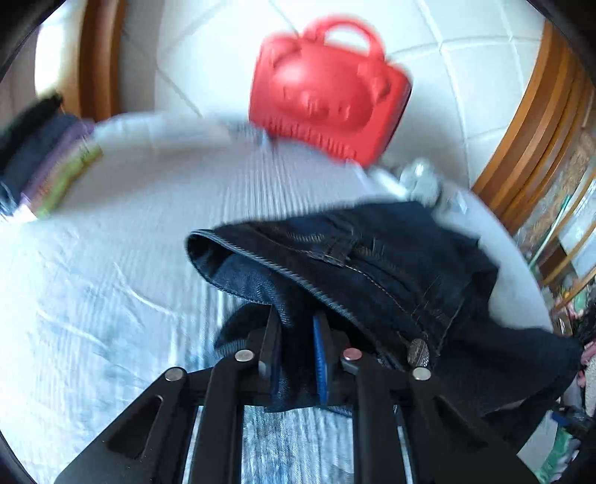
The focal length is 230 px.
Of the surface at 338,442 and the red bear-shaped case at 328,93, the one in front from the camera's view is the surface at 338,442.
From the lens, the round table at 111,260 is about 8.6 inches away.
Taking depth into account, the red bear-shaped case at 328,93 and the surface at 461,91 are 21.8 inches apart.
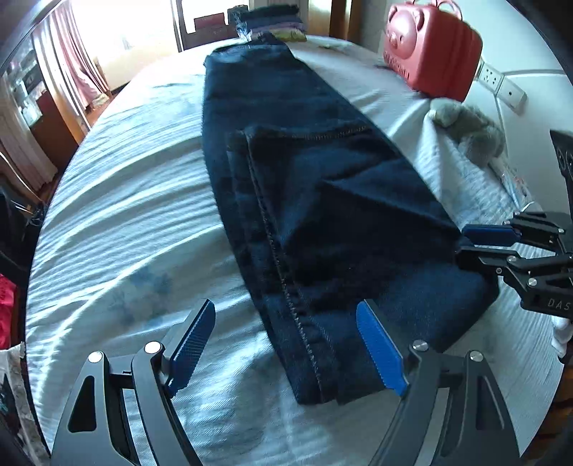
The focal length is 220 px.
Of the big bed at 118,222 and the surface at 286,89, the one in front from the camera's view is the big bed at 118,222.
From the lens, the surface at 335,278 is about 5.1 inches away.
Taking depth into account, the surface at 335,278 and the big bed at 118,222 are 7.9 inches apart.
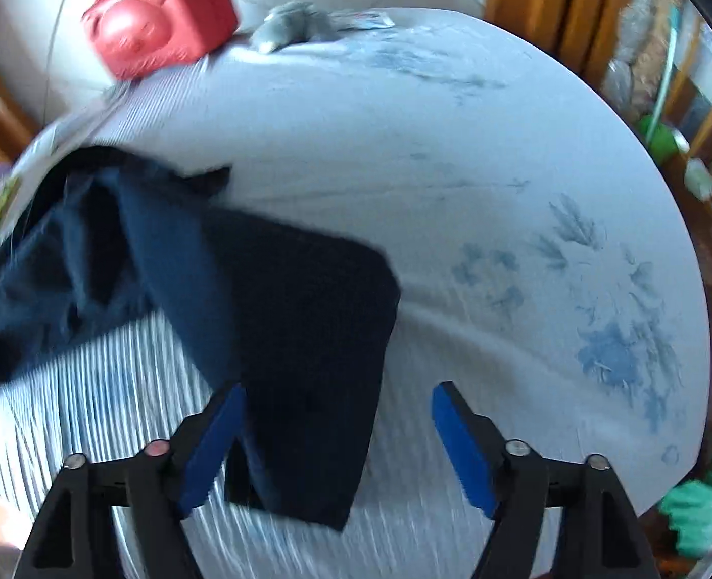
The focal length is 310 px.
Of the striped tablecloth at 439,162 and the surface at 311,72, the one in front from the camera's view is the striped tablecloth at 439,162.
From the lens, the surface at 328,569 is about 5.6 inches away.
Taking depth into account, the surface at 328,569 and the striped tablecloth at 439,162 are 13.2 inches apart.
